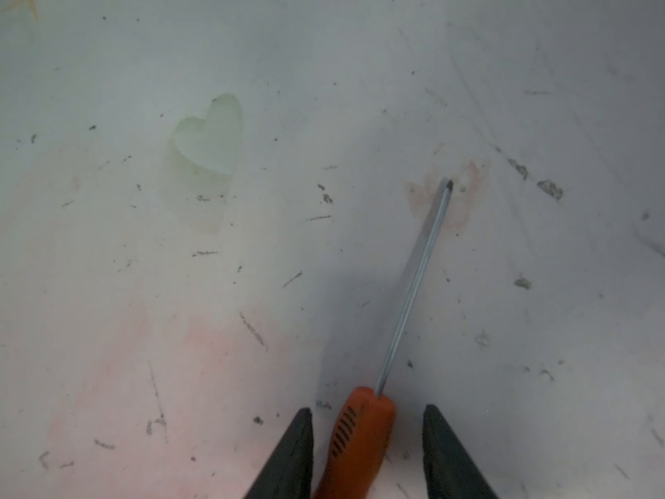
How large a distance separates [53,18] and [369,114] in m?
0.18

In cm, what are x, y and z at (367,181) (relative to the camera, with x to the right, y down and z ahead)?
(1.4, -2.5, 11.0)

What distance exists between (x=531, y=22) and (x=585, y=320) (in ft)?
0.34

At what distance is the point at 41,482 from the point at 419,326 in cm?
17.5

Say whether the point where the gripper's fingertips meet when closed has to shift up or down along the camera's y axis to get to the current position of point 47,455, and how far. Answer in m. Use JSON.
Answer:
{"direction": "down", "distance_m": 0.032}

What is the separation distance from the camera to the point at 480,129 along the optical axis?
10.1cm

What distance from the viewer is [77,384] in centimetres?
13.5

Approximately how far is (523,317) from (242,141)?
0.13m

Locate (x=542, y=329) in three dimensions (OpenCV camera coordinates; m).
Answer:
(0.071, 0.026, 0.088)

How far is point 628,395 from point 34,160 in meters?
0.27

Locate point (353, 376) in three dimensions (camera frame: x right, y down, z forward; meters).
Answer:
(0.008, 0.044, 0.104)

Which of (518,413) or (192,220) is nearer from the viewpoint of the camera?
(518,413)

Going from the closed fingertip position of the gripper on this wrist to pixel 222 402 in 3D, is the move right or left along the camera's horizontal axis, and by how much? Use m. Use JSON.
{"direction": "left", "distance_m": 0.052}

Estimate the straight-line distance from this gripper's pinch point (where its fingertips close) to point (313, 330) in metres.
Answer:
0.03

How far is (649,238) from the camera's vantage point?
0.08 m

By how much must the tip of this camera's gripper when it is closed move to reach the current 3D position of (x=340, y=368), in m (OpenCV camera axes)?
(-0.006, -0.010, 0.012)

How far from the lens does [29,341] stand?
0.473 feet

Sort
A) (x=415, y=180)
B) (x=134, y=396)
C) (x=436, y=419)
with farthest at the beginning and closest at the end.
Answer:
1. (x=134, y=396)
2. (x=415, y=180)
3. (x=436, y=419)

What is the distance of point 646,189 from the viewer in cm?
8.4

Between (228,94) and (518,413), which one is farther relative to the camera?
(228,94)

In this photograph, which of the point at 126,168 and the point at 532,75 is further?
the point at 126,168

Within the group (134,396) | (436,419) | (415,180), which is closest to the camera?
(436,419)

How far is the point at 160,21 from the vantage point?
0.480 feet

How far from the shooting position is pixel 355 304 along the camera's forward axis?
0.348ft

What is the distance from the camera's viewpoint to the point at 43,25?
0.17m

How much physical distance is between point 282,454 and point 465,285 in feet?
0.24

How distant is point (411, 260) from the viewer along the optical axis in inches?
4.03
